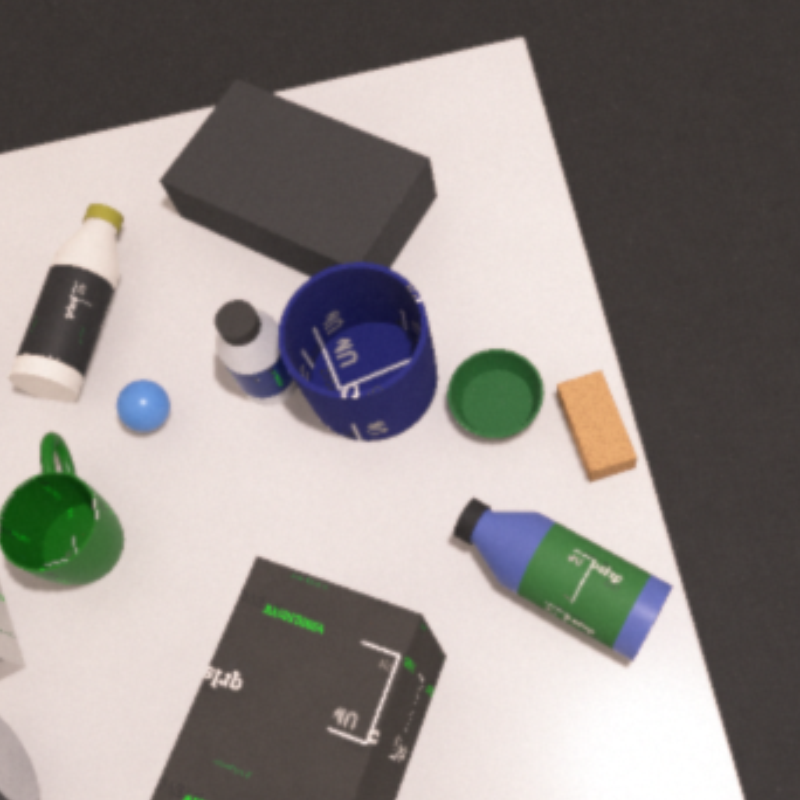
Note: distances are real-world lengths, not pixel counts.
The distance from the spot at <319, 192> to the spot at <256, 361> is 15.6 centimetres.
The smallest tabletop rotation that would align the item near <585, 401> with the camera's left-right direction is 74 deg.
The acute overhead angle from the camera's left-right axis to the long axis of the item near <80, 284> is 79 deg.
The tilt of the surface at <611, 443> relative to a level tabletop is 0 deg.
